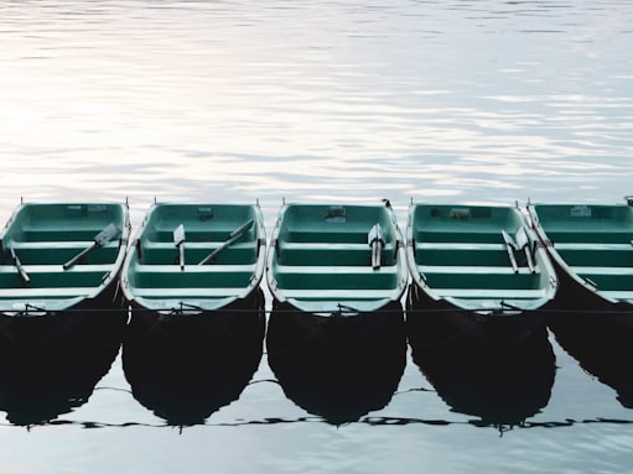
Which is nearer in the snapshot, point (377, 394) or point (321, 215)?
point (377, 394)

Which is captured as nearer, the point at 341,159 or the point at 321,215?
the point at 321,215

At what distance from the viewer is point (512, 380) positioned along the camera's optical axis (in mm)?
23746

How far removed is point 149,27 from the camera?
71.3m

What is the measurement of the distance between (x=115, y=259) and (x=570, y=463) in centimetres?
1162

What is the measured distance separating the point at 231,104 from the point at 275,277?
2630 centimetres

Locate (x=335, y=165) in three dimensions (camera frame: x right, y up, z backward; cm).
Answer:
(68, 268, -4013)

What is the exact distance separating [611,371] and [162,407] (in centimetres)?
1005

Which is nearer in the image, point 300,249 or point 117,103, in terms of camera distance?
point 300,249

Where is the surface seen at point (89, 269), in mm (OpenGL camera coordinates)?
(-5288, -748, -24607)

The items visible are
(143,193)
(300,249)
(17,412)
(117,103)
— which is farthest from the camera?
(117,103)

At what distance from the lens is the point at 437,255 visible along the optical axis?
87.6 ft

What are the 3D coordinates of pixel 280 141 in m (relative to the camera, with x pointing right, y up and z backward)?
(-1.47, 3.86, -43.42)

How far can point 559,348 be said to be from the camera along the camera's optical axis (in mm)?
25642

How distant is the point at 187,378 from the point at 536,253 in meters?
8.77

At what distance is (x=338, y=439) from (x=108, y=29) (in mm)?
54169

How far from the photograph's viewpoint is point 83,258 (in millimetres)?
25589

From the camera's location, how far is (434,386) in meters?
23.7

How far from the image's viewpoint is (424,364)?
24.4 m

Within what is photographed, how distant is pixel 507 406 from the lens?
75.1 ft

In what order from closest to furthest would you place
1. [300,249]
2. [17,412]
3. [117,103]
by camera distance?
[17,412], [300,249], [117,103]

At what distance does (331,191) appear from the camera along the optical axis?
3692 cm

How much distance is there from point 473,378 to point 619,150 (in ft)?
69.9
